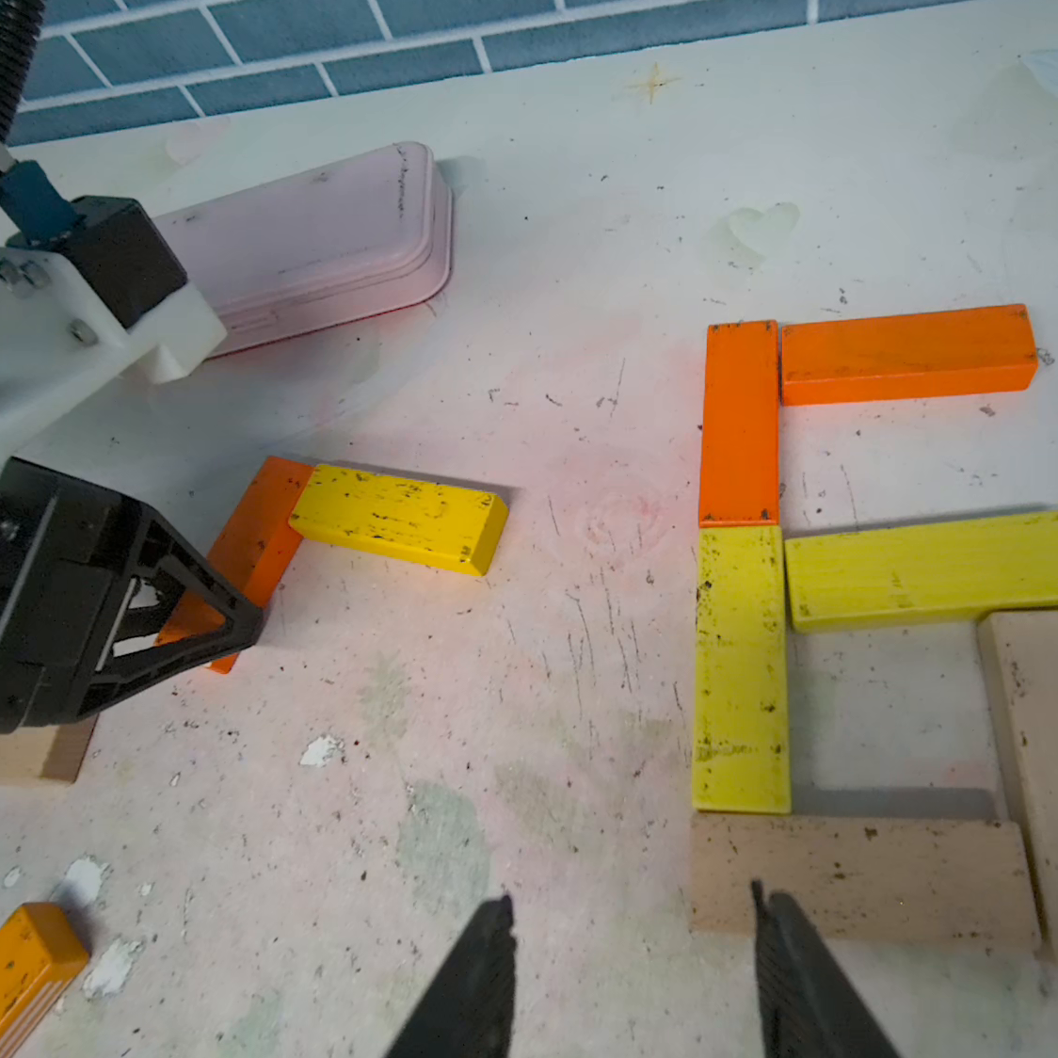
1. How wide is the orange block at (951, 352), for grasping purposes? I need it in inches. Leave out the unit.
1.2
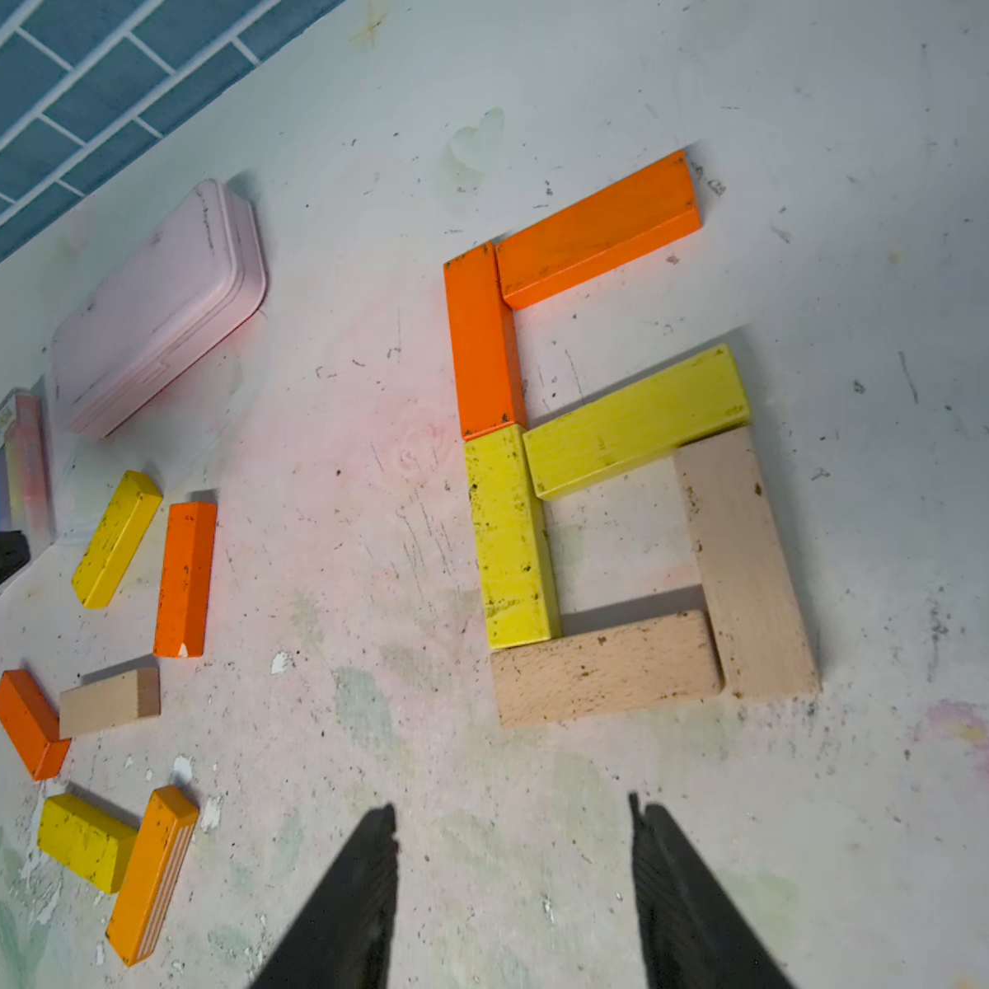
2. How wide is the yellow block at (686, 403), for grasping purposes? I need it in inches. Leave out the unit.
1.2
